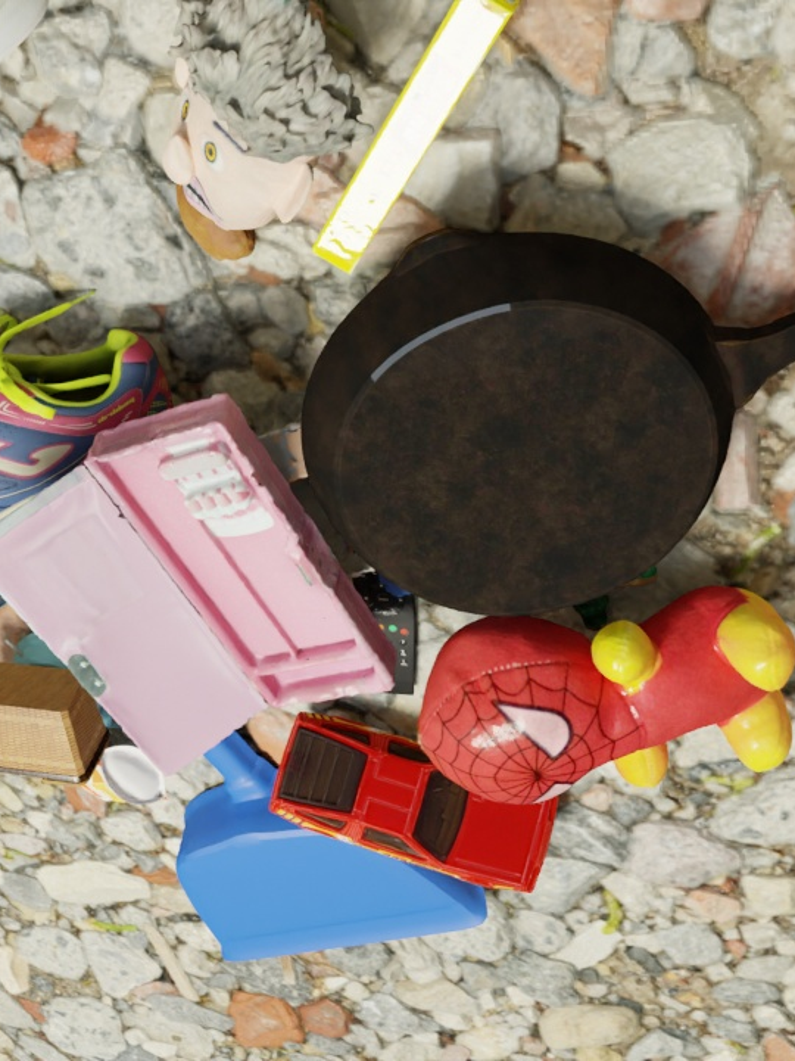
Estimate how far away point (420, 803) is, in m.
0.902
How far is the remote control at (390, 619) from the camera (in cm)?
89.4
